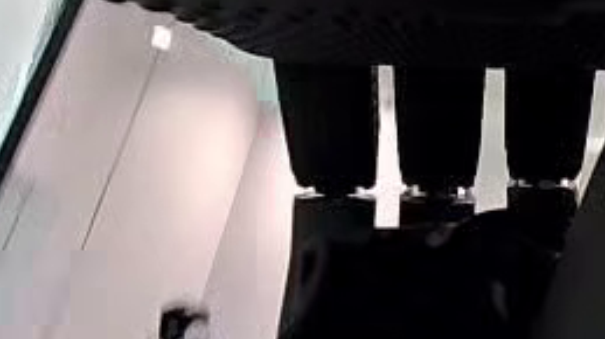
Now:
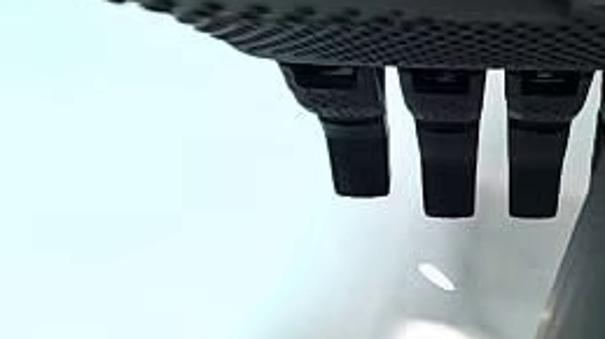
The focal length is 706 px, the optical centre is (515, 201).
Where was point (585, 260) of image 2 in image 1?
on the gripper
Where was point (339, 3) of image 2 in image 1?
on the gripper
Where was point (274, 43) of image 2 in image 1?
on the gripper
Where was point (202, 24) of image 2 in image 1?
on the gripper
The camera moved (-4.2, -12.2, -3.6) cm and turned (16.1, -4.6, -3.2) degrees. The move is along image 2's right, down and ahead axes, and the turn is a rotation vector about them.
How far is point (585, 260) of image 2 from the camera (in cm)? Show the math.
Same point in image 1: it moves with the camera, so can't triangulate
Estimated depth ≈ 7.7 cm
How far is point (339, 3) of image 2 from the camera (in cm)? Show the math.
Same point in image 1: it moves with the camera, so can't triangulate
Estimated depth ≈ 6.8 cm
